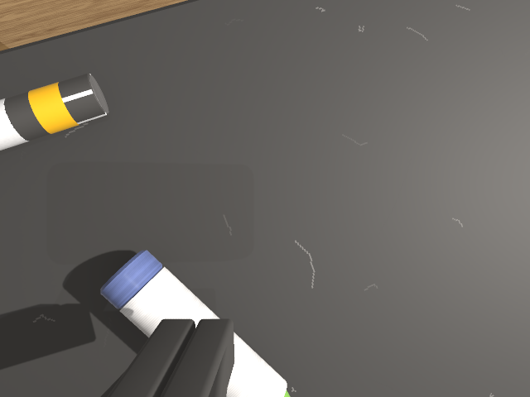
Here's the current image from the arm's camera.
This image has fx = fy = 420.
Prompt: What's the left/right, up/down, in/out move that gets the jaws onto the battery @ (26, 117)?
Response: 5.7 cm to the left, 5.6 cm up and 3.2 cm forward from the fingertips.

Prompt: What's the left/right, up/down, in/out move that gets the jaws onto the marker @ (171, 299)?
Response: 1.4 cm to the left, 0.0 cm up and 2.5 cm forward from the fingertips.

Prompt: What's the left/right, up/down, in/out move that gets the jaws onto point (110, 384)?
Response: 3.9 cm to the left, 3.3 cm down and 3.2 cm forward from the fingertips.

Prompt: Robot self-check: advance 2 cm in gripper direction; still short of point (244, 285)? (Y/N)
Response: Y

